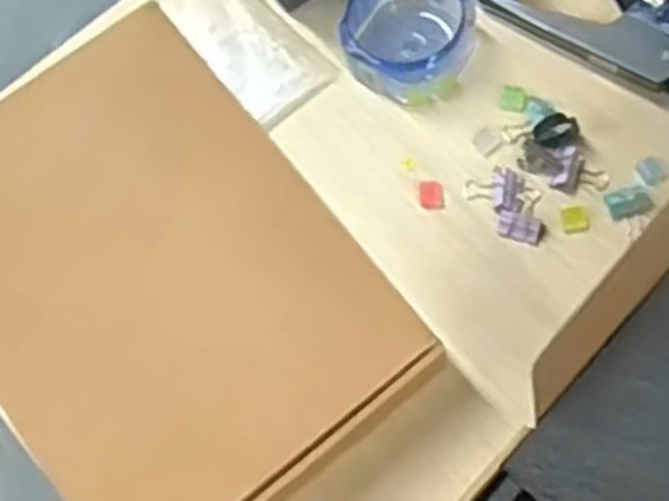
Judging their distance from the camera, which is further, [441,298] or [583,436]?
[441,298]

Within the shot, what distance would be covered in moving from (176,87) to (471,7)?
243 mm

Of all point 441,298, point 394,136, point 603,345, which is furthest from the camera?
point 394,136

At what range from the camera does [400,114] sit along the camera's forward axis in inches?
31.35

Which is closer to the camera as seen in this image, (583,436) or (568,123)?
(583,436)

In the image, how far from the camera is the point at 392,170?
784 millimetres

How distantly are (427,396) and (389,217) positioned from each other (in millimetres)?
145

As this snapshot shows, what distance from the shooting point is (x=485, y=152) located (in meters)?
0.772

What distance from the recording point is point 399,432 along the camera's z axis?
71.9cm

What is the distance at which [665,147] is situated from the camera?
29.18 inches

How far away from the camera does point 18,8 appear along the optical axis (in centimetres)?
172.0

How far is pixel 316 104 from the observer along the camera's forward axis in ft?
2.670

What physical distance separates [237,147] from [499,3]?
10.11 inches

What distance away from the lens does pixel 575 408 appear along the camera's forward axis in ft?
2.000

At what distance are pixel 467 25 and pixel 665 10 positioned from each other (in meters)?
0.163

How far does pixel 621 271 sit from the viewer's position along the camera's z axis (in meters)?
0.562

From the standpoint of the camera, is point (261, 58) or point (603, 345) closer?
point (603, 345)

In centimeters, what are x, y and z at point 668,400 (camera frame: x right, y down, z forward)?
(21.4, 9.7, 59.2)

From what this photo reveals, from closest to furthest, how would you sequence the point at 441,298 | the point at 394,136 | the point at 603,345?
the point at 603,345, the point at 441,298, the point at 394,136

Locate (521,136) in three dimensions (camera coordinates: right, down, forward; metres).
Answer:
(0.155, -0.094, 0.769)

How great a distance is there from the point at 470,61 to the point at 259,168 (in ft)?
0.667

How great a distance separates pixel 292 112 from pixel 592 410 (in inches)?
14.35

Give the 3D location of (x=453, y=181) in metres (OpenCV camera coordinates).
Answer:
(0.098, -0.056, 0.771)
